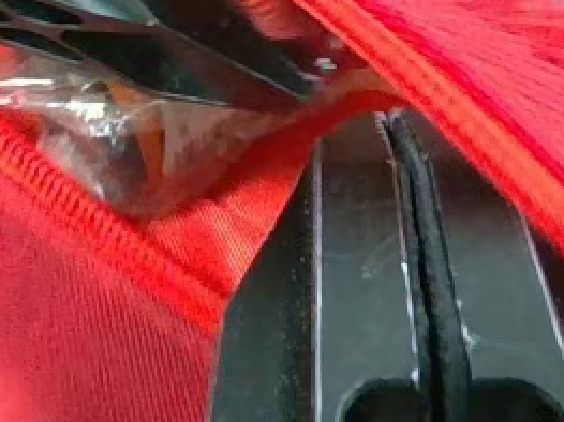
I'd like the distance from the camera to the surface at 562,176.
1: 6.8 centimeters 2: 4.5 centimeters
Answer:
1
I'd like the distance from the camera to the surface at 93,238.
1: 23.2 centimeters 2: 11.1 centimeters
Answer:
2
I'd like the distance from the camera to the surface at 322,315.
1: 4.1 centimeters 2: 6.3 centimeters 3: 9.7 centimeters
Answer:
2
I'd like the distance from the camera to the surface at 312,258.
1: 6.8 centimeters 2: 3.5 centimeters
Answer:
1
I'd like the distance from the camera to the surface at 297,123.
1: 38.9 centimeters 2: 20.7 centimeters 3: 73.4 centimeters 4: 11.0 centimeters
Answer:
4
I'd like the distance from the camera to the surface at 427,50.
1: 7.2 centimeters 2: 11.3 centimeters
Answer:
1
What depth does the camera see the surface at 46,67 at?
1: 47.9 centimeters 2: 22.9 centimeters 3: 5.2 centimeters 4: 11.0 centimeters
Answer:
4
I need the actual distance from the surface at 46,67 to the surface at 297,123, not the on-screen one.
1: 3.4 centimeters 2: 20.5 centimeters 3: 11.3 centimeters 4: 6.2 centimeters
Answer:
1
